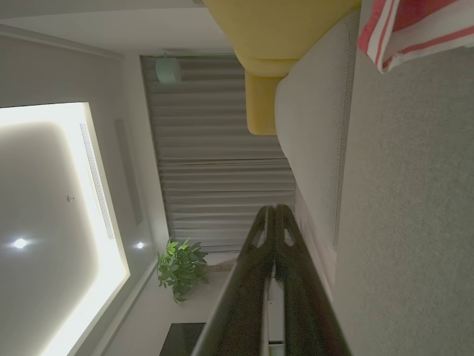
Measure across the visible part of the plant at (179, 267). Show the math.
True size ~ 67.2 cm
Edge pixels: (159, 283), (200, 251)
Size in the image = sqrt((200 - 159)**2 + (283 - 251)**2) = 52 px
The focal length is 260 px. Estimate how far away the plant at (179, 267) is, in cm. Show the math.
Depth = focal length * true size / size in the image = 260 * 67.2 / 52 = 336.0 cm
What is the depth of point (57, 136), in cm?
238.0
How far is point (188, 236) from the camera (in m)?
4.083
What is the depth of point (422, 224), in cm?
19.2
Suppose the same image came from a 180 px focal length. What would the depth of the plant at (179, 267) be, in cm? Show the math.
Depth = focal length * true size / size in the image = 180 * 67.2 / 52 = 232.6 cm
